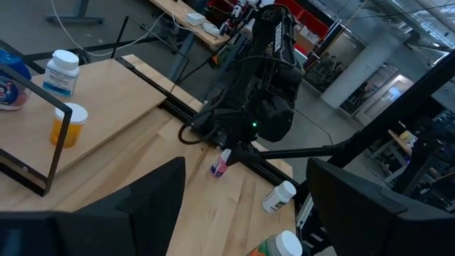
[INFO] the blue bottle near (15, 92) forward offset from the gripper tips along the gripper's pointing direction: 26 cm
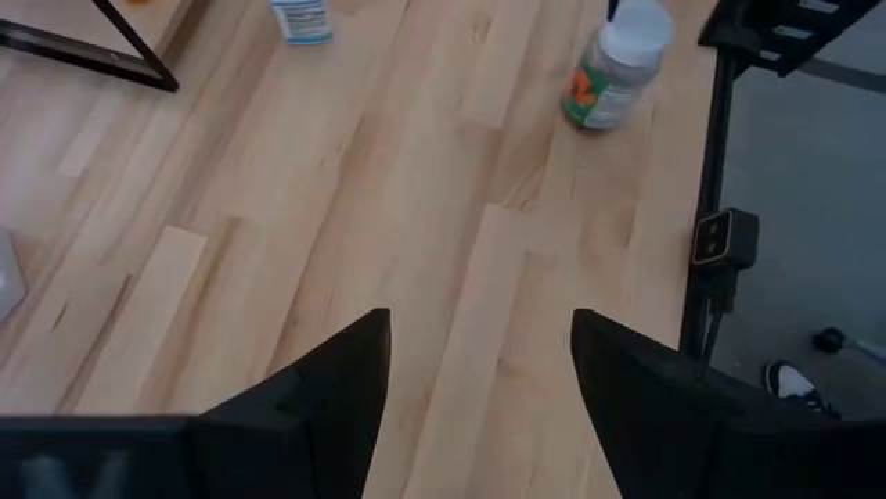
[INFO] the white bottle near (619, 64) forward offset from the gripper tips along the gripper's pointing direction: 29 cm
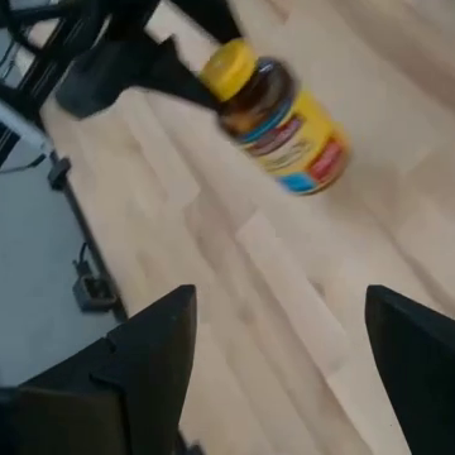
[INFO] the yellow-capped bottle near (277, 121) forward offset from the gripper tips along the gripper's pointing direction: 22 cm
